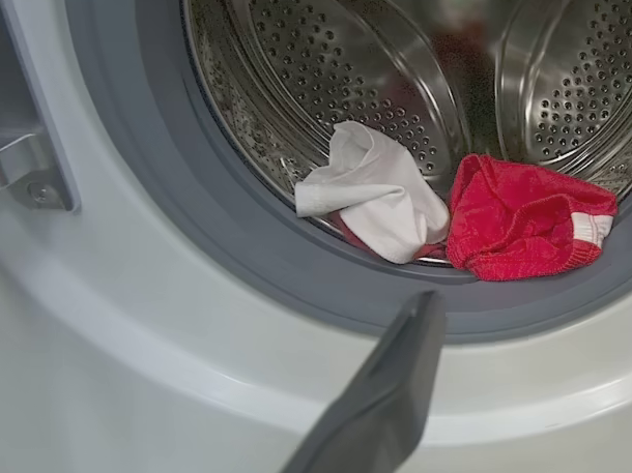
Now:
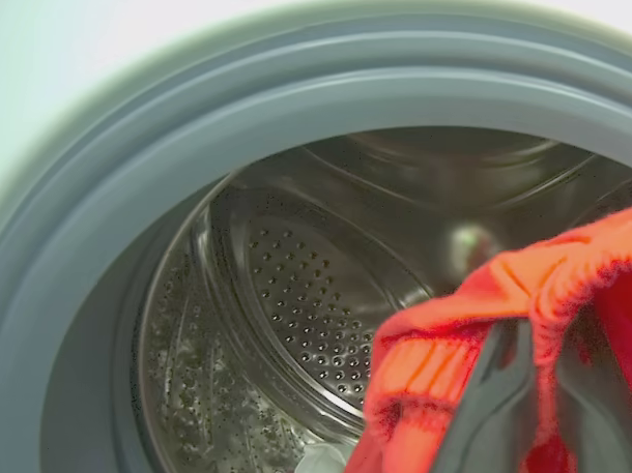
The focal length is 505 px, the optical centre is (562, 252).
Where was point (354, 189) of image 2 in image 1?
out of view
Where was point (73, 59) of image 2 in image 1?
out of view
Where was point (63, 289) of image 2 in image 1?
out of view
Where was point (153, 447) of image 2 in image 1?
[211, 104]
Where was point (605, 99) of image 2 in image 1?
out of view
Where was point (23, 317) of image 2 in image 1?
out of view
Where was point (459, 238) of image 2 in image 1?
out of view
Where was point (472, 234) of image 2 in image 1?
out of view
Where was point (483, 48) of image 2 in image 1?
out of view
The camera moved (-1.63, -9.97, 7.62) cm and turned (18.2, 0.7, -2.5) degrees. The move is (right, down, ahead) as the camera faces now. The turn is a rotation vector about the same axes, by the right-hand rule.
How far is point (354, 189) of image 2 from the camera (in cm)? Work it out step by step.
Match in image 1: out of view, so can't triangulate
Depth by eye ≈ 49.0 cm
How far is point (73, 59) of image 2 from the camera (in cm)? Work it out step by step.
Match in image 1: out of view, so can't triangulate
Depth by eye ≈ 12.6 cm
